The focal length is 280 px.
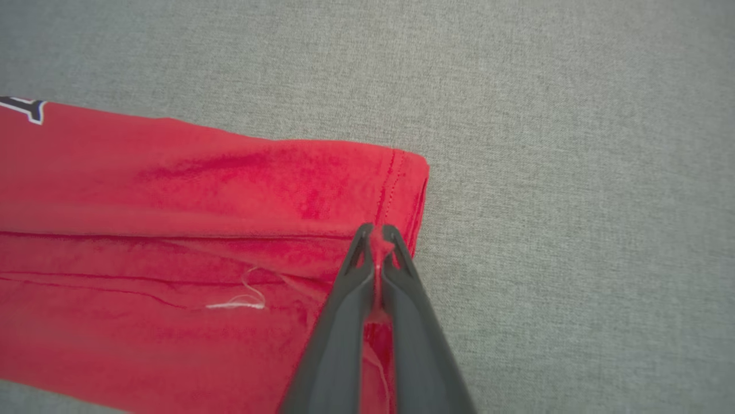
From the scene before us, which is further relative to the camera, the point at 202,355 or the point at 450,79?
the point at 450,79

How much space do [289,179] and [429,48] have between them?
11.1 cm

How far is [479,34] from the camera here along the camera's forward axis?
0.165 m

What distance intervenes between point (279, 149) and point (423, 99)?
81 mm

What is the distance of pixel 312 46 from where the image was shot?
16.5 cm

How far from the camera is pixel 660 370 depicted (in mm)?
120

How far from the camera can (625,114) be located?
0.150 meters

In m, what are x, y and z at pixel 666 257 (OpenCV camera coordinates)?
(0.148, 0.026, 0.131)

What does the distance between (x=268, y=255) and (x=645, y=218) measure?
18.4 centimetres

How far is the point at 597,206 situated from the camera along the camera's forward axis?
0.137 m

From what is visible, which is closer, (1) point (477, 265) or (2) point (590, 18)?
(1) point (477, 265)

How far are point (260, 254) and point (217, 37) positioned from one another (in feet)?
0.448

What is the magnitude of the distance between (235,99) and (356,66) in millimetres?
70

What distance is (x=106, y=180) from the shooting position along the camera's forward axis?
0.449 feet

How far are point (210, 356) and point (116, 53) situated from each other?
0.185m

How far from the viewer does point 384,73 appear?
0.519 feet

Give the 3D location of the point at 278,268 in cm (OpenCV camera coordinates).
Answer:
(-3.8, 2.8, 12.3)

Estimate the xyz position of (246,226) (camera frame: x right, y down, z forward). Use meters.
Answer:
(-0.053, 0.009, 0.125)

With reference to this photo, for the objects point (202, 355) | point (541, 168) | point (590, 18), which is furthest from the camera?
point (590, 18)

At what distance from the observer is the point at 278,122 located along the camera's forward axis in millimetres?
151

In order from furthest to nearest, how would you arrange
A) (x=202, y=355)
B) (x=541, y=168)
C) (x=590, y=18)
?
(x=590, y=18), (x=541, y=168), (x=202, y=355)

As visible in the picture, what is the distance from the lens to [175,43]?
0.540 feet

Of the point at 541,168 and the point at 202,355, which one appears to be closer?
the point at 202,355
